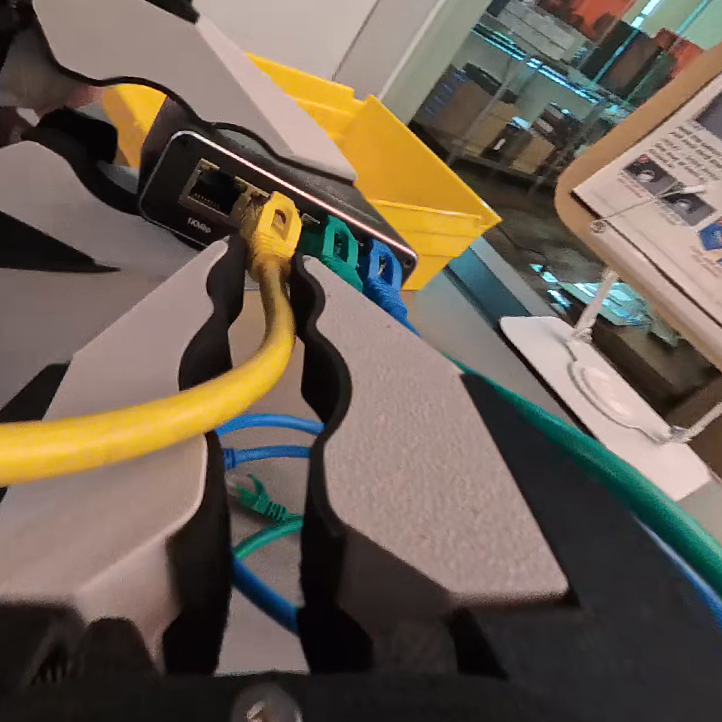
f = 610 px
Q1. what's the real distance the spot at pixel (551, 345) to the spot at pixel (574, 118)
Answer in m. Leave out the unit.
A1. 4.424

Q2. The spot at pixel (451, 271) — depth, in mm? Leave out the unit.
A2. 699

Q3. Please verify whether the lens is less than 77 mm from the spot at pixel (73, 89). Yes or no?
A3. No

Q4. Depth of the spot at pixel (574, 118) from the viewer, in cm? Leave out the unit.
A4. 452.9

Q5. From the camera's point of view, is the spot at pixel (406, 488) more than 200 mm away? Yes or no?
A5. No

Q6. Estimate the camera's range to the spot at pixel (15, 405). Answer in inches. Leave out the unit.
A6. 3.3

